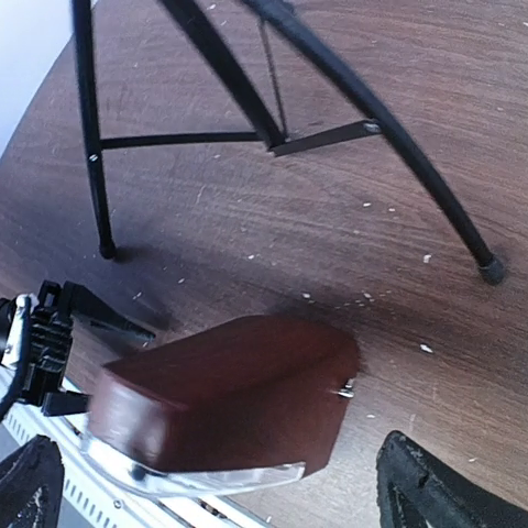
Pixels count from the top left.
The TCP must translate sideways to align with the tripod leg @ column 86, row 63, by 8 cm to the left.
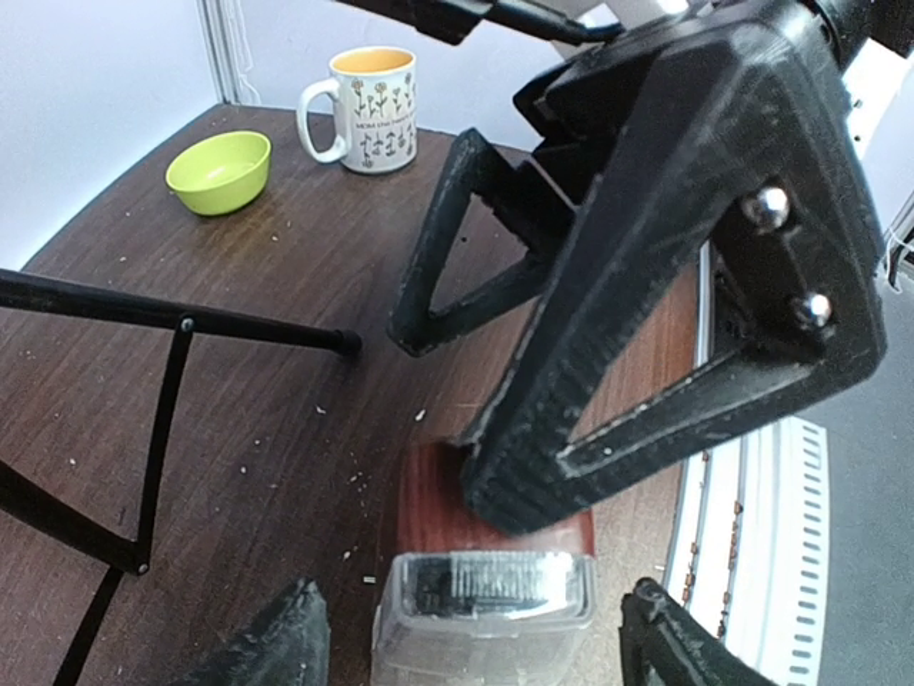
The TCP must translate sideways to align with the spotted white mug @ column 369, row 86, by 10 cm to the left.
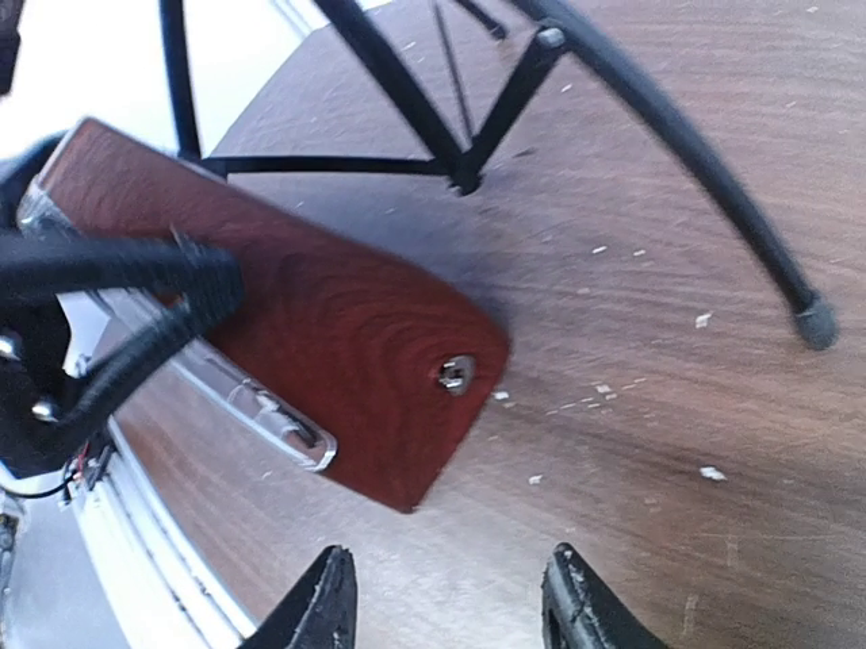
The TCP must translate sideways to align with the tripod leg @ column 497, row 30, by 5 cm to the right.
